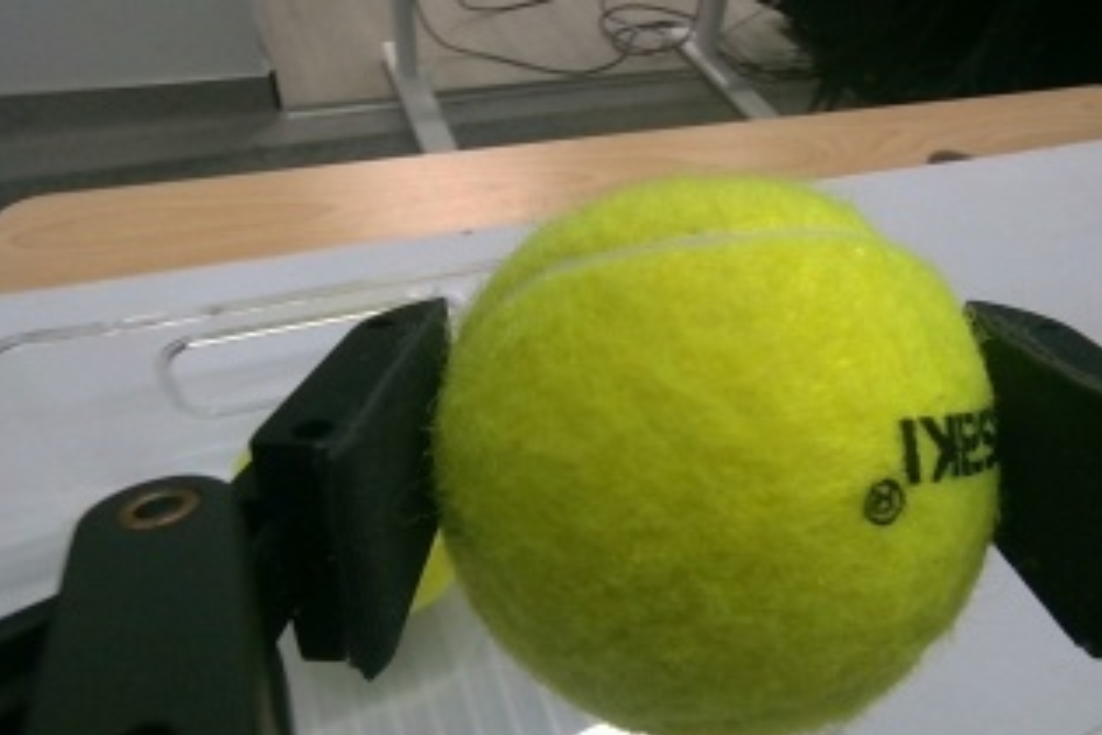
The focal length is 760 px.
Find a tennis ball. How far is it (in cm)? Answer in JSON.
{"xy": [718, 477], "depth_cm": 7.5}
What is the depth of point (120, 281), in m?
0.31
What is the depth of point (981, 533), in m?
0.09
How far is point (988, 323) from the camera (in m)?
0.10
